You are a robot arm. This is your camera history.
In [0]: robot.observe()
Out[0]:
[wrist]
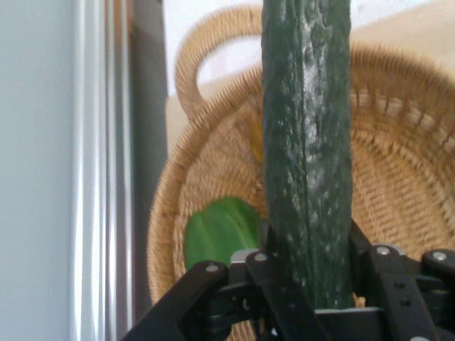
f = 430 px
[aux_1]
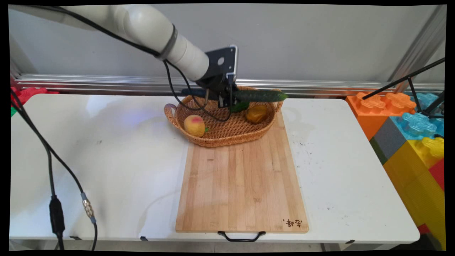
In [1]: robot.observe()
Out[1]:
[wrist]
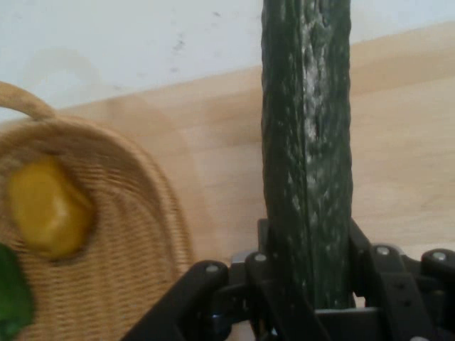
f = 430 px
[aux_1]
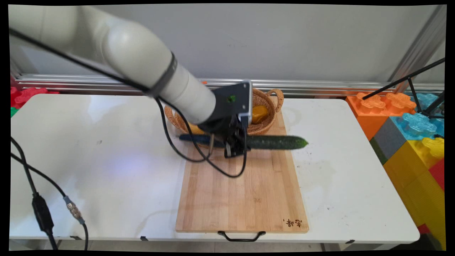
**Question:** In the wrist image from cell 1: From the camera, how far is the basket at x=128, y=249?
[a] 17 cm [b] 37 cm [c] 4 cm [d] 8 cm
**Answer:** b

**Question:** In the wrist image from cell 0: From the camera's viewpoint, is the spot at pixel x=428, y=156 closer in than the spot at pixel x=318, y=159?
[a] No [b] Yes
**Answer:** a

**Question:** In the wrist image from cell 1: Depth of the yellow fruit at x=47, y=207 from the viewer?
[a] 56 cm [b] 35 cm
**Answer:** b

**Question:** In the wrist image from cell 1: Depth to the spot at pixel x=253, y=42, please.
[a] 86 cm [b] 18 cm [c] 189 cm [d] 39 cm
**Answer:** d

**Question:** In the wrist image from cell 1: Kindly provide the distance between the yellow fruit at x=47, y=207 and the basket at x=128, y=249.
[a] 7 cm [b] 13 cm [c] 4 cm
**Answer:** a

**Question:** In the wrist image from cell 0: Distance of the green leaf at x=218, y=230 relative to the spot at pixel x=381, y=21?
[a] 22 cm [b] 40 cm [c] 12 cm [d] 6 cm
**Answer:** a

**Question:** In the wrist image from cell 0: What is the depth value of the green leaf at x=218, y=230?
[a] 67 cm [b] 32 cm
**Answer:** b

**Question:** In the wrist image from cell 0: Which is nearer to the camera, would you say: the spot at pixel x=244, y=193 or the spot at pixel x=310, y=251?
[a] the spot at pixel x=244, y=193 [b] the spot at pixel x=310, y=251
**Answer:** b

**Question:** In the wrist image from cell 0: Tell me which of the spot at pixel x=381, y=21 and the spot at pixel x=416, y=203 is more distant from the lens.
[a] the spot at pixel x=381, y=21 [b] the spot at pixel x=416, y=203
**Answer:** a

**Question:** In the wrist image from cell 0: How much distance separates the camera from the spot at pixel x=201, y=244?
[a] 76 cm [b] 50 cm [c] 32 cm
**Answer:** c

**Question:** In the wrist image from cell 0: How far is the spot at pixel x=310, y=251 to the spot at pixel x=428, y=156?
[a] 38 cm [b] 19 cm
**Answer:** b

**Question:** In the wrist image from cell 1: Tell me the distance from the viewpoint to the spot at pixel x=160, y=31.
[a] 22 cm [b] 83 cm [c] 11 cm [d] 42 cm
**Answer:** d

